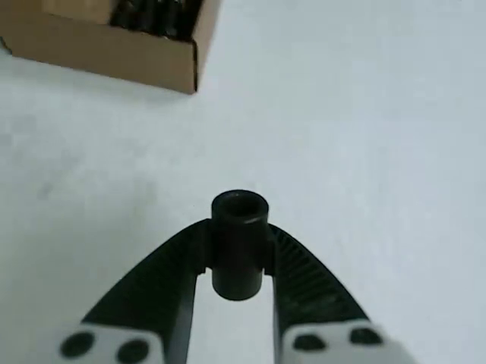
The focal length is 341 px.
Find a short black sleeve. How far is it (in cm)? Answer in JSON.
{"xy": [239, 242], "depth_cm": 11.9}
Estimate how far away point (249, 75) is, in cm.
30.0
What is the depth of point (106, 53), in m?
0.251
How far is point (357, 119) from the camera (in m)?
0.298
